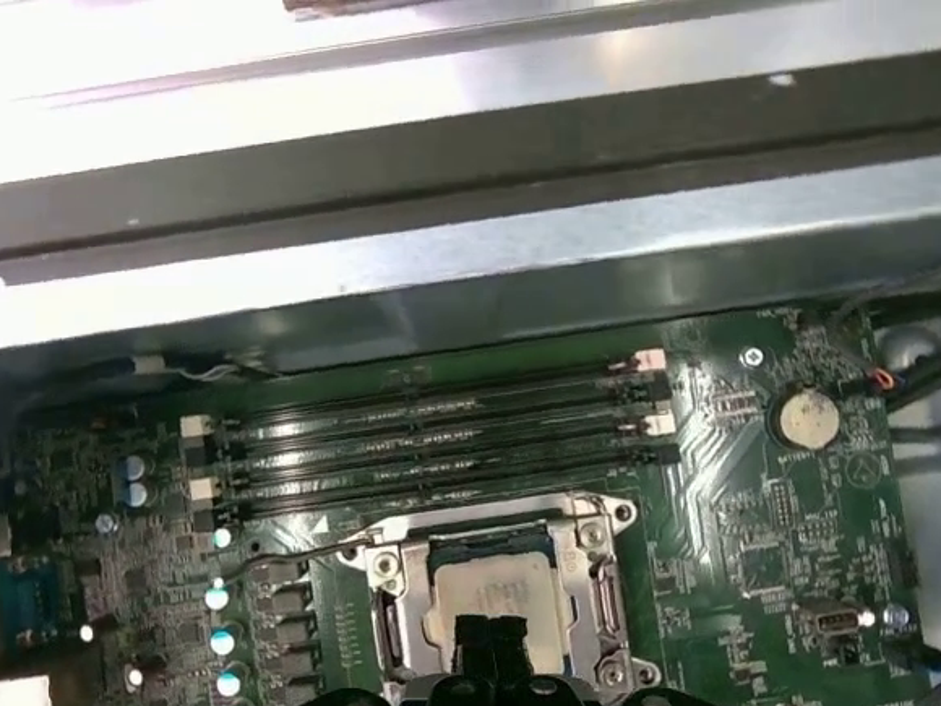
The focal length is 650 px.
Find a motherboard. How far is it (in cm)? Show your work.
Position in the image: (240, 551)
Edges: (10, 540), (907, 543)
Size in the image = √((907 - 10)² + (543 - 540)²) = 897 px
True size ≈ 29.5 cm
Depth = focal length · true size / size in the image = 650 · 29.5 / 897 = 21.4 cm
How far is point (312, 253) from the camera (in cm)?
7.3
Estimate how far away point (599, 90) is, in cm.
25.1
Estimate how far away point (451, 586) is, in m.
0.211
